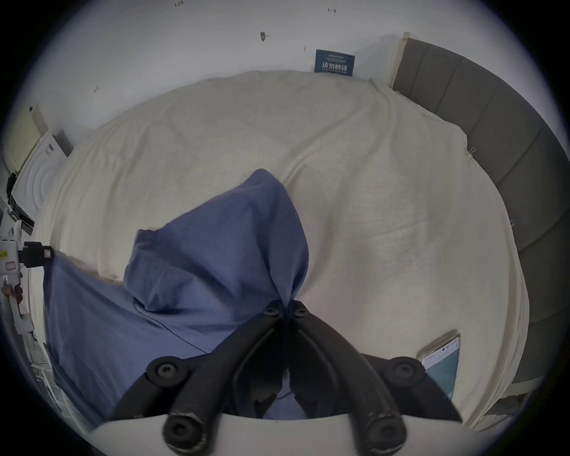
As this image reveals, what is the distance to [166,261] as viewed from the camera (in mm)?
131

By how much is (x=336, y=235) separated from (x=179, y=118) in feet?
1.341

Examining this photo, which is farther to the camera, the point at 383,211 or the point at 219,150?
the point at 219,150

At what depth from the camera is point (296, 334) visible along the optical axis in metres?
0.075

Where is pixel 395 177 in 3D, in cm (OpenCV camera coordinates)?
(14.6, -6.6, 18.6)

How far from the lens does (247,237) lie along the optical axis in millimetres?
133

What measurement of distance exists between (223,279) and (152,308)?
8.7cm

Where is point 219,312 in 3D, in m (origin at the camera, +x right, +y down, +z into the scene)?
(-0.051, 0.065, 0.115)

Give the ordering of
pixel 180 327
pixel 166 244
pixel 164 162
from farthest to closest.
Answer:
pixel 164 162 > pixel 166 244 > pixel 180 327

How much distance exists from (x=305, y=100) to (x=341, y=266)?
35.0cm

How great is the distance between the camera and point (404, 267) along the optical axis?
139 millimetres

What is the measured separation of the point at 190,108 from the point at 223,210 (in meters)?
0.375

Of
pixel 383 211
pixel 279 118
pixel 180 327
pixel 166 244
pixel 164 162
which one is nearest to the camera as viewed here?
pixel 180 327

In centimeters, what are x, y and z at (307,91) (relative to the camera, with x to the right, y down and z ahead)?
(5.6, -34.5, 33.3)

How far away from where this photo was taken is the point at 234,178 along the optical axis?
7.36 inches

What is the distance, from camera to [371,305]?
0.415ft

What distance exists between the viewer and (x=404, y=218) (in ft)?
0.528

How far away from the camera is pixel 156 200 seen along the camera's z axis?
0.579 feet

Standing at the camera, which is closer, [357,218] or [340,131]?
[357,218]

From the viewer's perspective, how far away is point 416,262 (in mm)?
140

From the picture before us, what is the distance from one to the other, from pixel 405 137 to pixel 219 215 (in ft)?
1.109

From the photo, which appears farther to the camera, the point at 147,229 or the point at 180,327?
the point at 147,229

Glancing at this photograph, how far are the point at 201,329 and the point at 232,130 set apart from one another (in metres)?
0.274
